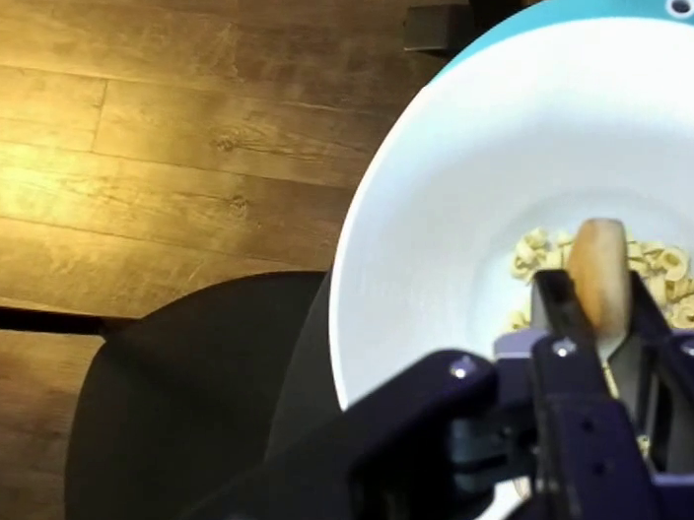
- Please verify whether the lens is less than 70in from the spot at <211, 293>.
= Yes
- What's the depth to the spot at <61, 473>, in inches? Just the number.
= 56.4
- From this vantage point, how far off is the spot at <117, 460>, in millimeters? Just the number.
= 876
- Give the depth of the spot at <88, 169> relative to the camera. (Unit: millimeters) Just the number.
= 1494
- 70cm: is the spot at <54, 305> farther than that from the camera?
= Yes
